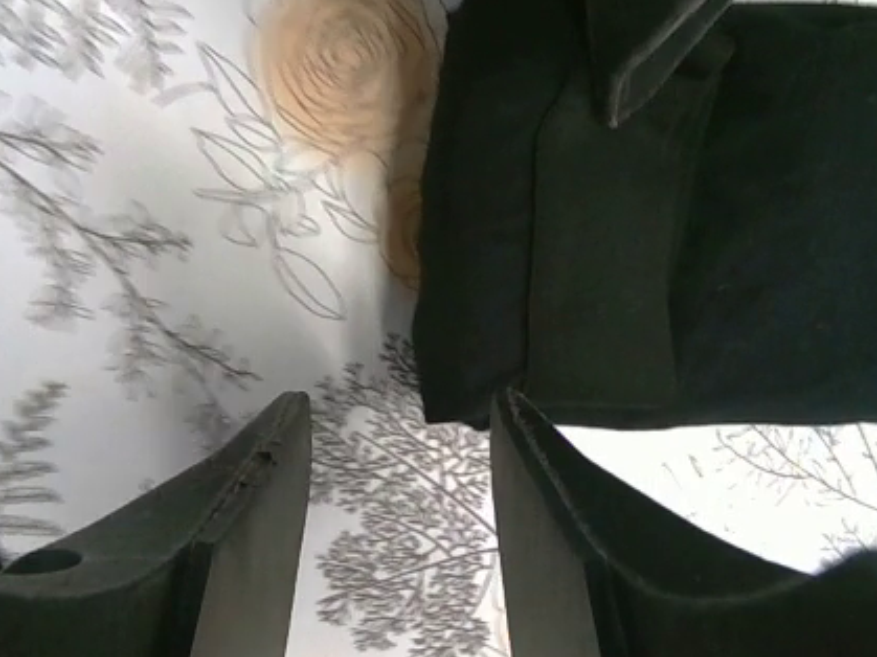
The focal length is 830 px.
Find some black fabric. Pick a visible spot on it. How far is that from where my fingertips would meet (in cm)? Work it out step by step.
Where the fingertips would meet: pixel (399, 412), depth ~ 14.9 cm
Black fabric: pixel (821, 235), depth ~ 18.8 cm
Ahead = object depth - fingertip depth = 18.8 - 14.9 = 3.9 cm
Right of the fingertips ~ 9.7 cm
Down from the fingertips ~ -3.5 cm
Distance = sqrt(ahead**2 + right**2 + down**2) = sqrt(3.9**2 + 9.7**2 + (-3.5)**2) = 11.0 cm
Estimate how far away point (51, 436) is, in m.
0.173
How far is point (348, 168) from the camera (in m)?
0.179
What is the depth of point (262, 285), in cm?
17.9
